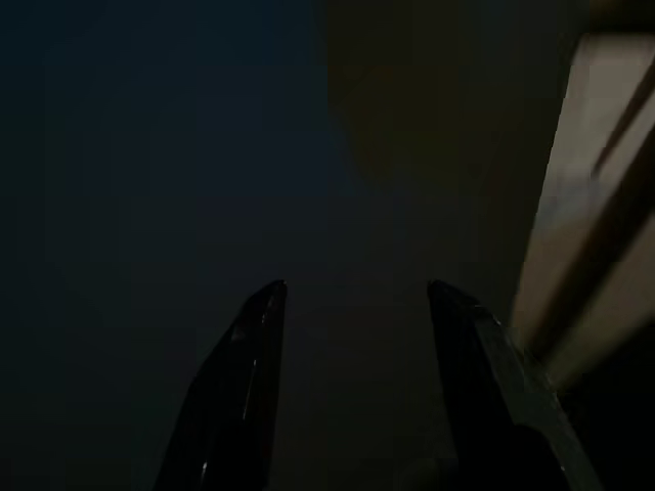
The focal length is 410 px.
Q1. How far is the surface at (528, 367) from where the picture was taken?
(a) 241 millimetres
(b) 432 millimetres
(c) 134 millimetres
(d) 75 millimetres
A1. (d) 75 millimetres

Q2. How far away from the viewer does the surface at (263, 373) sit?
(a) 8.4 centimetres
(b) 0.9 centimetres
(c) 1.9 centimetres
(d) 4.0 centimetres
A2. (a) 8.4 centimetres

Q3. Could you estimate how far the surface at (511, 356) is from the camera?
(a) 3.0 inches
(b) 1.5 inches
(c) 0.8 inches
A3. (a) 3.0 inches

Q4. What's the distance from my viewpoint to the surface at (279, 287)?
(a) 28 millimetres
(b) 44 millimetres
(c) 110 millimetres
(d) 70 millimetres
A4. (c) 110 millimetres

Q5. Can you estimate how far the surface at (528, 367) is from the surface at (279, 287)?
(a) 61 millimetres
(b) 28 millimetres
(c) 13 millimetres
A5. (a) 61 millimetres

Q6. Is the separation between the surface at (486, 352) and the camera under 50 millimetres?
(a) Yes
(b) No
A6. (b) No

